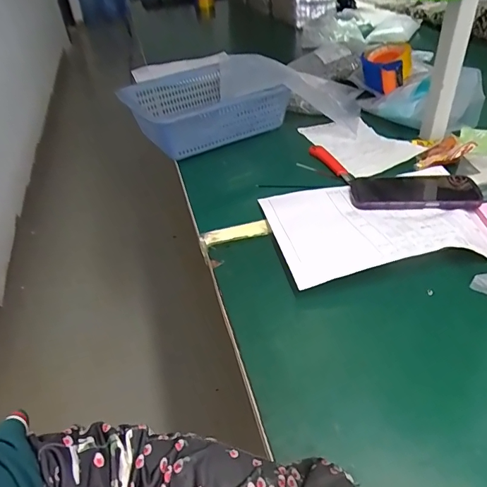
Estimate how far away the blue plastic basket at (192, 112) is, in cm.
81.2
